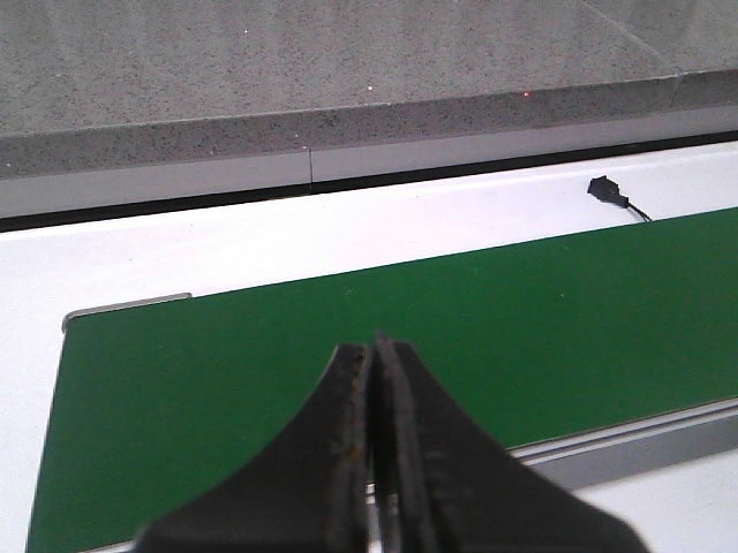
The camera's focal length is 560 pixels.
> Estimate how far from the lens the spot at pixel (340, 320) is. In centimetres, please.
Approx. 36.2 cm.
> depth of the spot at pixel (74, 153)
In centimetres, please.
Approx. 48.8 cm.
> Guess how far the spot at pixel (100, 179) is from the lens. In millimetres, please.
Approx. 517 mm.
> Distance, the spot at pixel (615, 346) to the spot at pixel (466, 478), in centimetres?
Approx. 31.3 cm.
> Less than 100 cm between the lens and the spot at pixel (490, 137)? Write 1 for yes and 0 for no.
1
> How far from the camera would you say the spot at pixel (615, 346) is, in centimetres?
Approx. 34.8 cm.
